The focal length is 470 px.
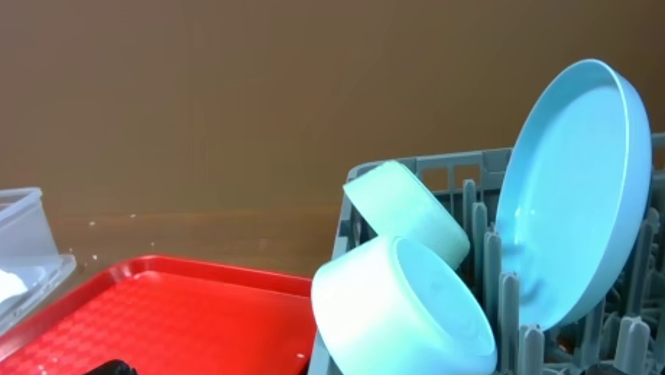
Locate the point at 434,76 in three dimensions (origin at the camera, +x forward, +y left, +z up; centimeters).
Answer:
(56.5, -12.3, 13.3)

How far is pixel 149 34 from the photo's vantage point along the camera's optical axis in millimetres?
622

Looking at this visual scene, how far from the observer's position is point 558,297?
302 mm

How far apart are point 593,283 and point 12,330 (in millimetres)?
494

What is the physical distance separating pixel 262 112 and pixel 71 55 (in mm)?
271

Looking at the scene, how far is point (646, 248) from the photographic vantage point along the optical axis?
0.35 m

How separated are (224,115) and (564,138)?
437 millimetres

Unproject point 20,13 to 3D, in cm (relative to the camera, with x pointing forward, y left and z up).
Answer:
(64.9, 40.9, 22.8)

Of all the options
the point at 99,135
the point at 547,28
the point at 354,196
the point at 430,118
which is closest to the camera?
the point at 354,196

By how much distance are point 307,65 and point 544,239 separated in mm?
363

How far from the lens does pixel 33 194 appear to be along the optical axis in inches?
21.49

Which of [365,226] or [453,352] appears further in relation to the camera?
[365,226]

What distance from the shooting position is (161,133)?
2.202 ft

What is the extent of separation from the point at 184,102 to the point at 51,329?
32.1 centimetres

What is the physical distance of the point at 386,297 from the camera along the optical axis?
232 millimetres

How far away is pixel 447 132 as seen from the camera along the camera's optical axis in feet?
1.92

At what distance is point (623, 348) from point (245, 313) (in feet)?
1.04

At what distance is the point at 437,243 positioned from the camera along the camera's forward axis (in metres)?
0.33

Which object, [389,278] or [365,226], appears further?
[365,226]

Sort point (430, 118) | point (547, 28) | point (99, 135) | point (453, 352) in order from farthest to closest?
point (99, 135) > point (430, 118) > point (547, 28) > point (453, 352)

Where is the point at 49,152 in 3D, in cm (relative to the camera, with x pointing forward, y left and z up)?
(72.4, 42.0, 5.1)

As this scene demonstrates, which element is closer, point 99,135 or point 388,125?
point 388,125

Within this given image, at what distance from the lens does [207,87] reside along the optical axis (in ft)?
2.08
